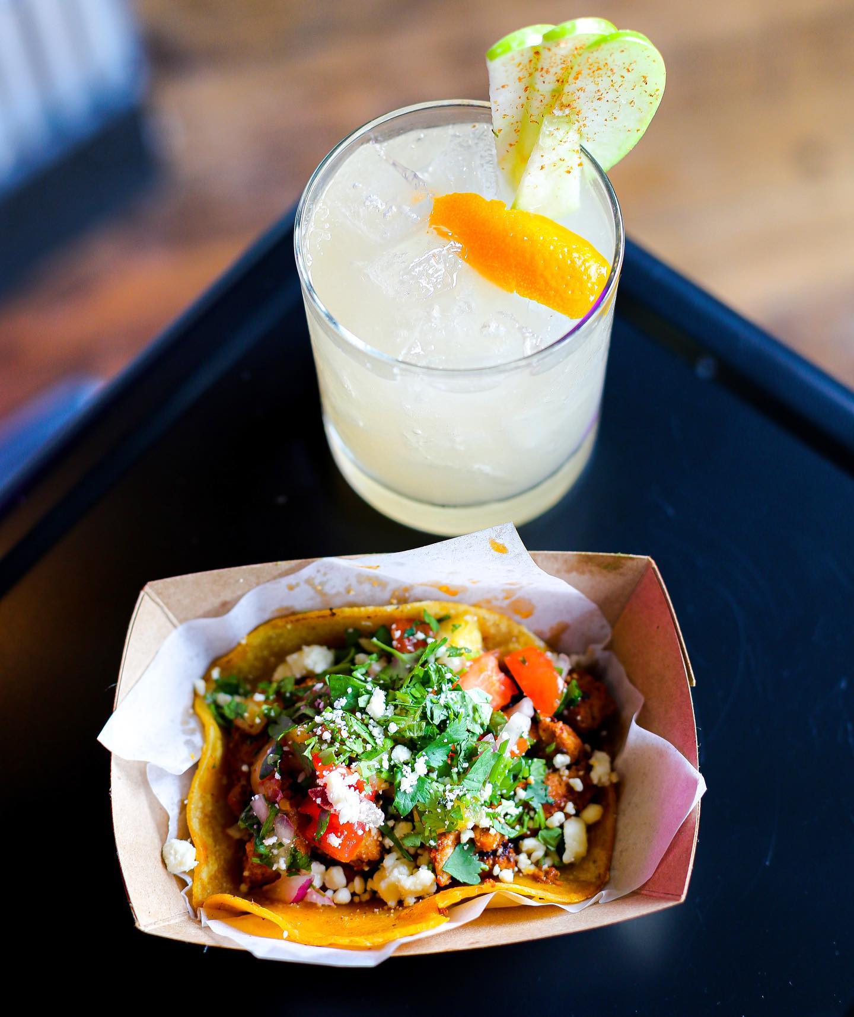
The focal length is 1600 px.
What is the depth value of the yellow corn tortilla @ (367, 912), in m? 0.370 m.
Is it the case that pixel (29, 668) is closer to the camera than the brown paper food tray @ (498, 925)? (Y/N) N.
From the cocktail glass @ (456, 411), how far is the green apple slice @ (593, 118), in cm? 7.4 cm.
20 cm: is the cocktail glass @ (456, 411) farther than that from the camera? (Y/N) Y.
